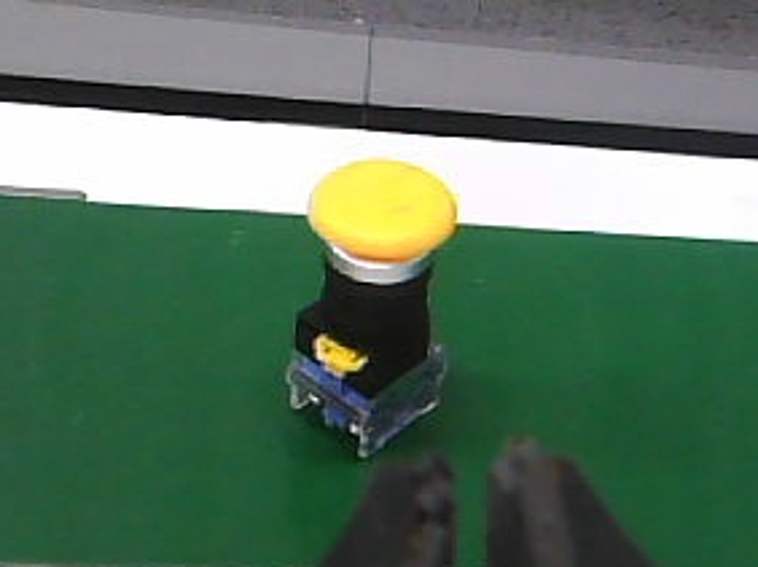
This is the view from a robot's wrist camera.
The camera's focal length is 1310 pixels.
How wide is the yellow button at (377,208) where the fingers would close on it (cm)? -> about 3.7 cm
